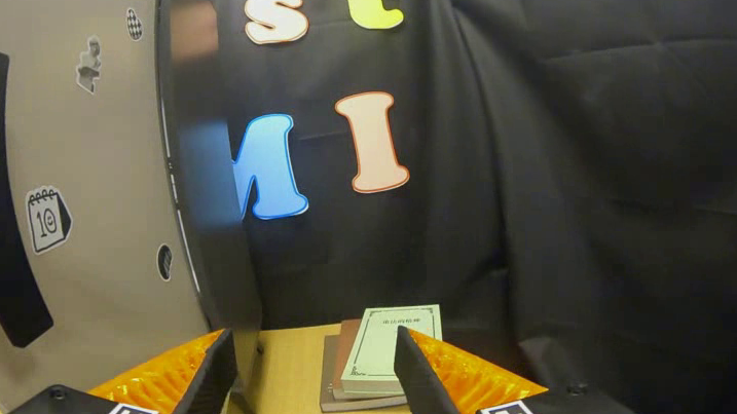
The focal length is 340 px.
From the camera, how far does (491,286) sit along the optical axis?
0.878m

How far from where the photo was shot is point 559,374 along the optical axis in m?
0.643

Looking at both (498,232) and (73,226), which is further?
(498,232)

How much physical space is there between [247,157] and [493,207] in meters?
0.667

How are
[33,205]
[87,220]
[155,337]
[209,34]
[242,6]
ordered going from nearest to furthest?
[33,205], [87,220], [155,337], [209,34], [242,6]

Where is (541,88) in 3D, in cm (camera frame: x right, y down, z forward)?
(44.2, -32.0, 68.9)

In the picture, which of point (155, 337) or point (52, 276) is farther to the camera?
point (155, 337)

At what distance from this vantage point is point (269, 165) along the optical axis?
809 millimetres

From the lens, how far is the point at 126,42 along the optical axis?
222 millimetres

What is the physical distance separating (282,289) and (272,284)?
0.031 metres

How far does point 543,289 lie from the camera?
747 mm

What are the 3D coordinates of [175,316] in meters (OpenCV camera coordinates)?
(-0.198, 0.135, 0.285)

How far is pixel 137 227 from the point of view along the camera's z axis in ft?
0.786

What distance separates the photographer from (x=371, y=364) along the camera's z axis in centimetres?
52.1

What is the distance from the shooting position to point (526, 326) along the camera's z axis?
77.2 cm

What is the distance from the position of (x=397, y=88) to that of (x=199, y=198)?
0.669 metres

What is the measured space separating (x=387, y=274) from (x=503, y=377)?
81.8 cm

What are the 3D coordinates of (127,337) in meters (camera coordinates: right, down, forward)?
(-0.180, 0.119, 0.185)

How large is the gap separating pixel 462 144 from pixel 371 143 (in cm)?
25.0

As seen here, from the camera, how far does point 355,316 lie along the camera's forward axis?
2.975 feet

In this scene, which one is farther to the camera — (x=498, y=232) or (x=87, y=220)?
(x=498, y=232)

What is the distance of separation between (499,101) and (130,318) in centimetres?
88.6

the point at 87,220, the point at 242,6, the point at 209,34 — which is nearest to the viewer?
the point at 87,220
